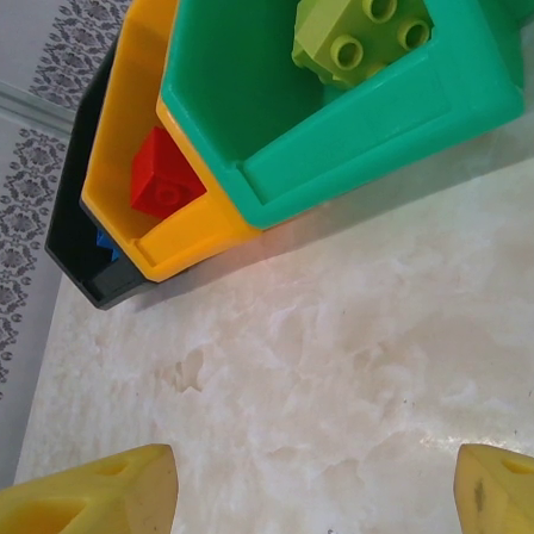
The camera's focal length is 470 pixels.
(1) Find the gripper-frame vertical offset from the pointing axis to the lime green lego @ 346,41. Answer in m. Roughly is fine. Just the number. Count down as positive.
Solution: -0.08
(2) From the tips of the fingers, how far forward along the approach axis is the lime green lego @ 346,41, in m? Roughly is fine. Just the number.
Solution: 0.09
